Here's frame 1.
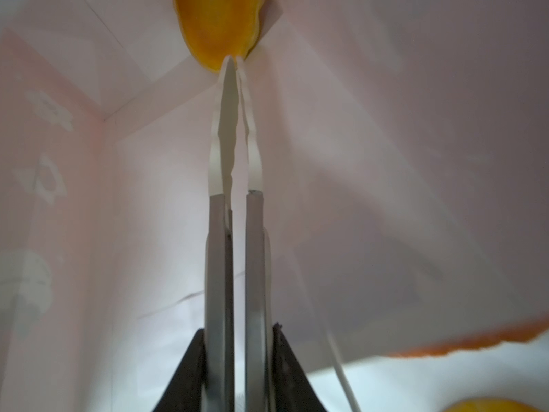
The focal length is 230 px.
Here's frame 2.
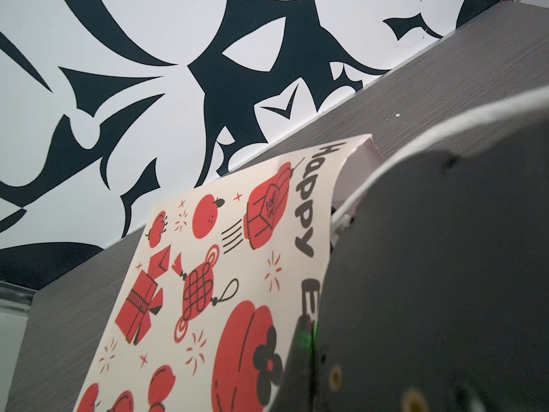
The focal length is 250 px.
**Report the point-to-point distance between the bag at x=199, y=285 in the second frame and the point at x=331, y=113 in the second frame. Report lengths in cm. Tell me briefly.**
Around 39.9 cm, point to point.

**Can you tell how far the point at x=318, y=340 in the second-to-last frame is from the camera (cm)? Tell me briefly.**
That's 16.8 cm.

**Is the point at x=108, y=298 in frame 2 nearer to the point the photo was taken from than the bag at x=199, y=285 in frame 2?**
no

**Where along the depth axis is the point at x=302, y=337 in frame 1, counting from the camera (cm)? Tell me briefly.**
The point at x=302, y=337 in frame 1 sits about 17.0 cm away.

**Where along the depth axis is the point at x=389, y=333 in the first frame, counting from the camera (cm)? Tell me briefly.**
The depth is 16.2 cm.

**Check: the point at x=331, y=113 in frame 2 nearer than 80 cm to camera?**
yes

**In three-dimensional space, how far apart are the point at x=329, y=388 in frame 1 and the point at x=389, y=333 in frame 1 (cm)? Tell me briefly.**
About 5.4 cm.

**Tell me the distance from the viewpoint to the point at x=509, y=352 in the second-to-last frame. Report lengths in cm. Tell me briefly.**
Looks like 15.3 cm.

